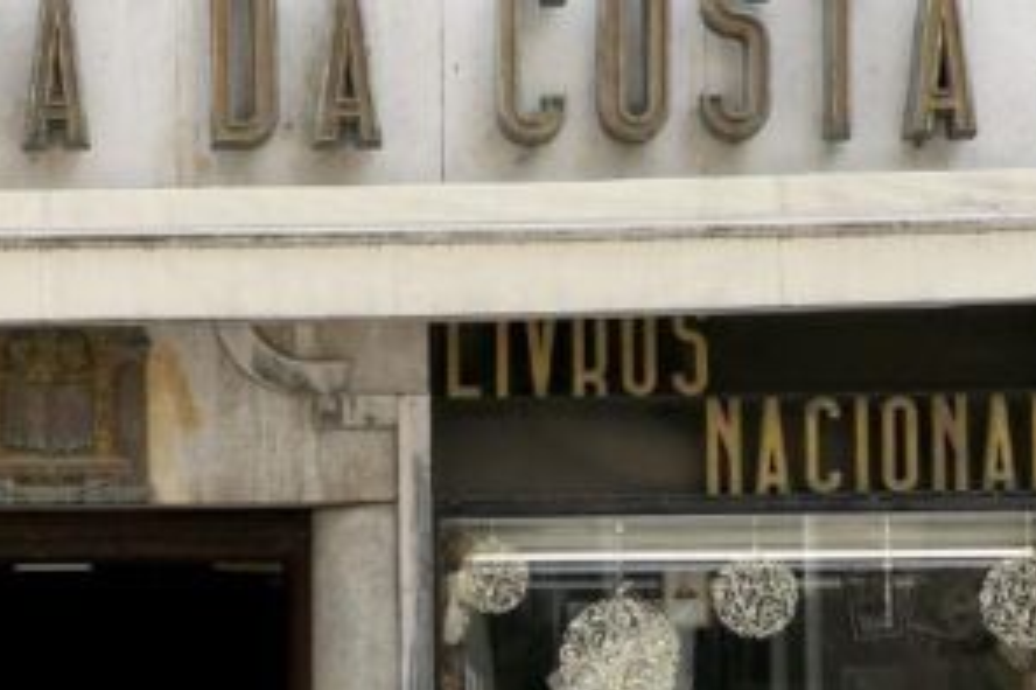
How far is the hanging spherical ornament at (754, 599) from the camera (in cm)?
1032.8
